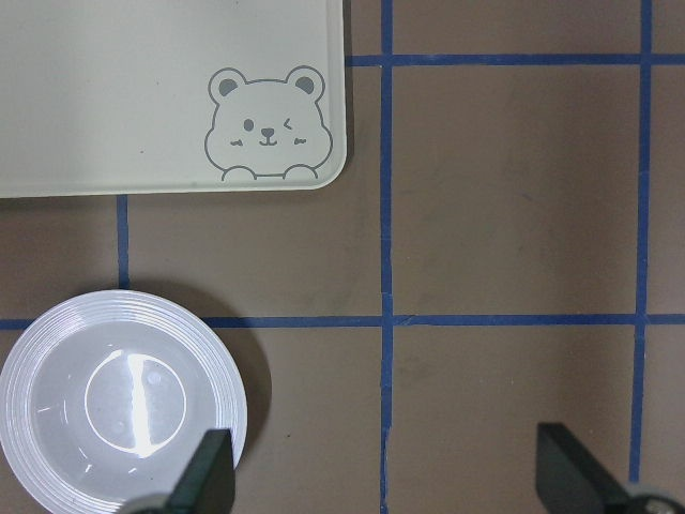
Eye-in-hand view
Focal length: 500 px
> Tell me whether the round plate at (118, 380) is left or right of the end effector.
left
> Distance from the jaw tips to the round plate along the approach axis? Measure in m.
0.294
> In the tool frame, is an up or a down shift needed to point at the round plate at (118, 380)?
down
